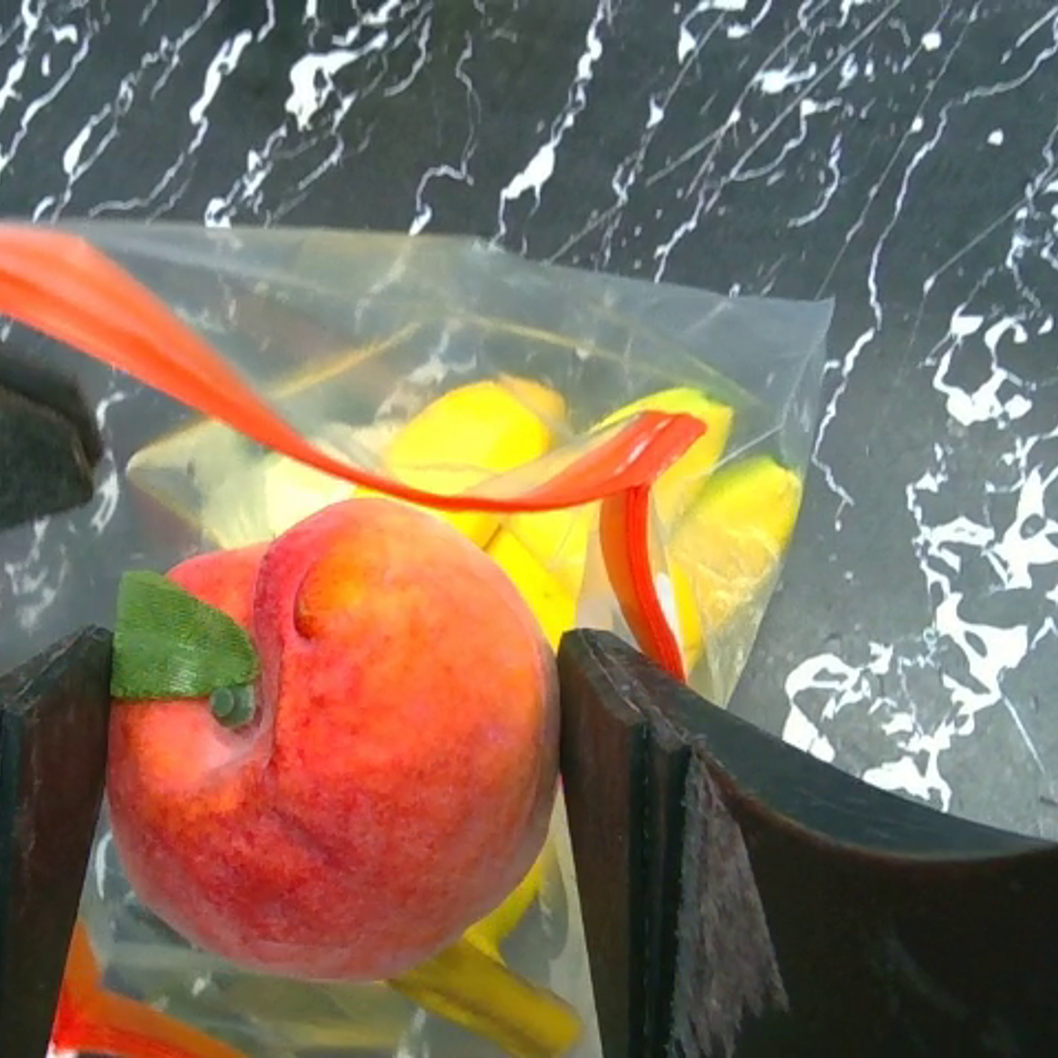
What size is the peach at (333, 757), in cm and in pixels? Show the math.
True size ≈ 6.3 cm
Edge pixels: (333, 505), (333, 979)
Apparent size = 979 - 505 = 474 px
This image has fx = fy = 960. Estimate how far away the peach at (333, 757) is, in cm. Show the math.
Depth = focal length · true size / apparent size = 960 · 6.3 / 474 = 12.8 cm
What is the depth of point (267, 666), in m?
0.12
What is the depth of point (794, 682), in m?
0.32
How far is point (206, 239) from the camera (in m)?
0.44
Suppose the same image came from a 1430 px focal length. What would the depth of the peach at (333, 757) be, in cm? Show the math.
Depth = focal length · true size / apparent size = 1430 · 6.3 / 474 = 19.0 cm
